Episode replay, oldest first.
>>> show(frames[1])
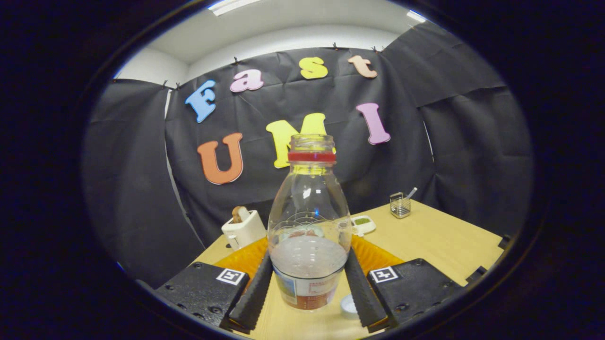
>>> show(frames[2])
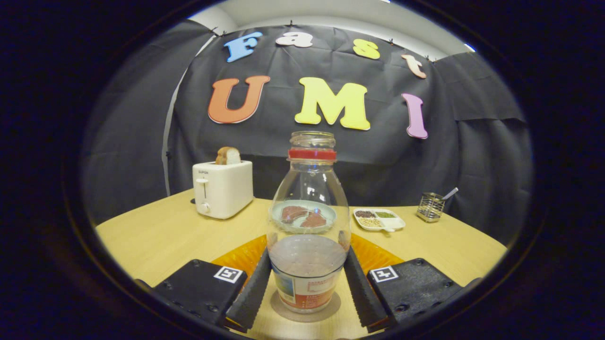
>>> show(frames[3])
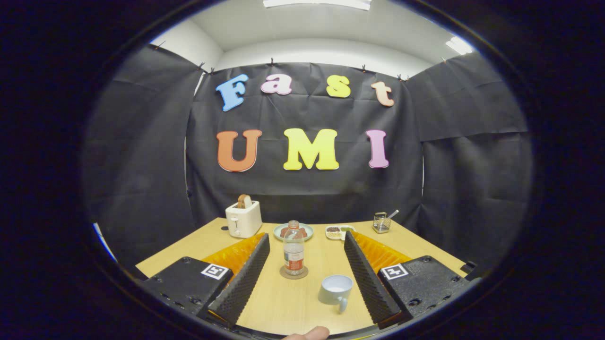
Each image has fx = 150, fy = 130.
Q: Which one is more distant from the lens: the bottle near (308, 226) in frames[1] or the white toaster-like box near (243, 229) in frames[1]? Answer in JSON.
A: {"result": "white toaster-like box"}
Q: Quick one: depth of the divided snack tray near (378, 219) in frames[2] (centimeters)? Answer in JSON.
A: {"result_cm": 42.0}
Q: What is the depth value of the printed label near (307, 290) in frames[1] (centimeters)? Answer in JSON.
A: {"result_cm": 8.3}
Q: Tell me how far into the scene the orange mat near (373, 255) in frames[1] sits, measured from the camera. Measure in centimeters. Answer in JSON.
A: {"result_cm": 9.1}
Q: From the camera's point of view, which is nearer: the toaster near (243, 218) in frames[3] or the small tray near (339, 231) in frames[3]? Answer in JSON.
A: {"result": "toaster"}
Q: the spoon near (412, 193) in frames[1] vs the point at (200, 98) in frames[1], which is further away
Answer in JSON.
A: {"result": "point at (200, 98) in frames[1]"}
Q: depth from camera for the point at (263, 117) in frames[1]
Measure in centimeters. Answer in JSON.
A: {"result_cm": 82.3}
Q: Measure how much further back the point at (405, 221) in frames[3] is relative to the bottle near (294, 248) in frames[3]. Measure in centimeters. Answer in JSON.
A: {"result_cm": 61.4}
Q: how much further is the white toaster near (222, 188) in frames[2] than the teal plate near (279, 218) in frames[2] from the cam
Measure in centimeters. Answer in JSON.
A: {"result_cm": 25.5}
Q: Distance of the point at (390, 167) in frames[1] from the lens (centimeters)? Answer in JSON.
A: {"result_cm": 85.9}
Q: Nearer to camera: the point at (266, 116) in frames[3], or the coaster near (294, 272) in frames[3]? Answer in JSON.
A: {"result": "coaster near (294, 272) in frames[3]"}
